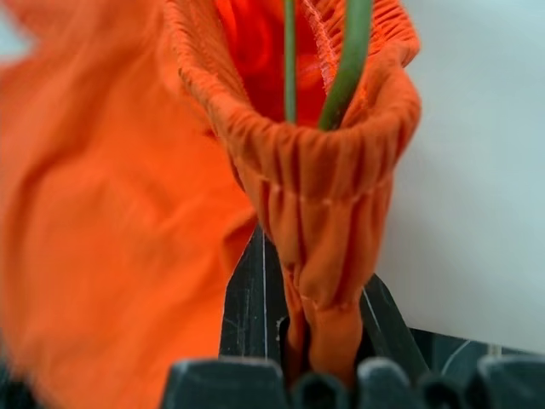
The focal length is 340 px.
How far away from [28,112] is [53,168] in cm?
4.5

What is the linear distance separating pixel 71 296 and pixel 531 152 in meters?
0.280

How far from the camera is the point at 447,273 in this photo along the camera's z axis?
0.617 ft

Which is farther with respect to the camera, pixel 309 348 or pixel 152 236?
pixel 152 236

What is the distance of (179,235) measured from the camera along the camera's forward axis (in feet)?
0.516

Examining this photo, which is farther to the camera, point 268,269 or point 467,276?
point 467,276

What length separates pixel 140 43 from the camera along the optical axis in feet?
0.678

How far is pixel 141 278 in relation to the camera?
16.4 centimetres

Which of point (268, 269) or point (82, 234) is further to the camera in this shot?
point (82, 234)

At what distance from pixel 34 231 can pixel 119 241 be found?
0.175ft

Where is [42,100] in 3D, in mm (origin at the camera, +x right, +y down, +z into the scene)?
(-138, -63, 203)

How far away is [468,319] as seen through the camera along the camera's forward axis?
17.9 centimetres

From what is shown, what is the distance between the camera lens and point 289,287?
6.3 centimetres

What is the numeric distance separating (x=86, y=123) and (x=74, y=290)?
9.5 cm

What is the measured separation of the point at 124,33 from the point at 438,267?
0.235m

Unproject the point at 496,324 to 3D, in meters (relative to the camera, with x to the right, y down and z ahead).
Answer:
(0.122, 0.064, 0.177)

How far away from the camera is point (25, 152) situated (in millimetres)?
191

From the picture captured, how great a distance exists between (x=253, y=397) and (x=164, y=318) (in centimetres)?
12.0

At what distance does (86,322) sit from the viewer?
166 millimetres

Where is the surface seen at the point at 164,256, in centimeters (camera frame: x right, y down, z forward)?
(-4.9, 2.5, 15.9)

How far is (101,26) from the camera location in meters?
0.211
